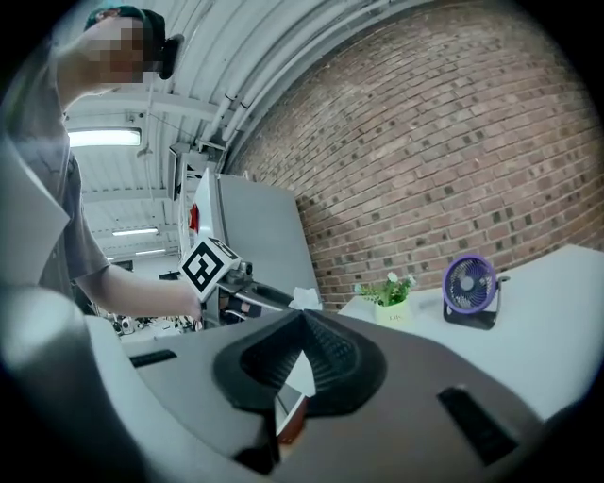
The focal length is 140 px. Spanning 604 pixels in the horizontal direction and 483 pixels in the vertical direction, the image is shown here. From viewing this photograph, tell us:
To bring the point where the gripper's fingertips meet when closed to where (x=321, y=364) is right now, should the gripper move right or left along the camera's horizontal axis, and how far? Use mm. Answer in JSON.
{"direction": "right", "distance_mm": 20}

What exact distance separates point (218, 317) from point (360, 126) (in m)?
0.950

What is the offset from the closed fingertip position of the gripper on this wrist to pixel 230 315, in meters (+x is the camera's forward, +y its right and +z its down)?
(0.074, -0.096, 0.055)

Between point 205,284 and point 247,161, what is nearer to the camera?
point 205,284

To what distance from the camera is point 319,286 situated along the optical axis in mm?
929

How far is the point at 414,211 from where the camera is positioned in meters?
0.524

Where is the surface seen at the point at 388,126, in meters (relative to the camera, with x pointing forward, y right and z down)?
(0.524, 0.425, -0.563)

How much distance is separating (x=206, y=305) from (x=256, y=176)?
1.396 metres

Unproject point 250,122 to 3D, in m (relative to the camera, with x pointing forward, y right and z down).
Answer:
(1.318, -0.594, -1.385)

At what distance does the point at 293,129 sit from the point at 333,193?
0.639 meters

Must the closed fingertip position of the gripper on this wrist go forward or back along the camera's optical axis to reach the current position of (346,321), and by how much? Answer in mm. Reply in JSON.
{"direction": "back", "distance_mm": 22}

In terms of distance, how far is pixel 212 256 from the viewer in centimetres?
16.8

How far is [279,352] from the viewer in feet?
0.254

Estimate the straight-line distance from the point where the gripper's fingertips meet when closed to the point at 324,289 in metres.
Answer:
0.852

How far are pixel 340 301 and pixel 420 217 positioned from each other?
2.090ft

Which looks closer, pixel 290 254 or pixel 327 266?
pixel 290 254

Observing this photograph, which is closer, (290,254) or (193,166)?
(290,254)

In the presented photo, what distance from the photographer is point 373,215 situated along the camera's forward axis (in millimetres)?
654

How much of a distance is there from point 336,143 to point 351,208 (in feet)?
1.313

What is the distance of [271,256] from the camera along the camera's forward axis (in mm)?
653

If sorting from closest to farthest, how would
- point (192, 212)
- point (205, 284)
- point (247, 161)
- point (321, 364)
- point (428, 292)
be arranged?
point (321, 364), point (205, 284), point (428, 292), point (192, 212), point (247, 161)

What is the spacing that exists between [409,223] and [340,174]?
1.445 ft

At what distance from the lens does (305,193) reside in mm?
924

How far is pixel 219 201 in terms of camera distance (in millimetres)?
526

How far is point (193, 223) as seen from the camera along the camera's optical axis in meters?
0.632

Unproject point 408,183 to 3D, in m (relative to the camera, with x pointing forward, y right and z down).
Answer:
(0.524, 0.474, -0.258)

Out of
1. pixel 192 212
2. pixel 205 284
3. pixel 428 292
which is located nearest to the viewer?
pixel 205 284
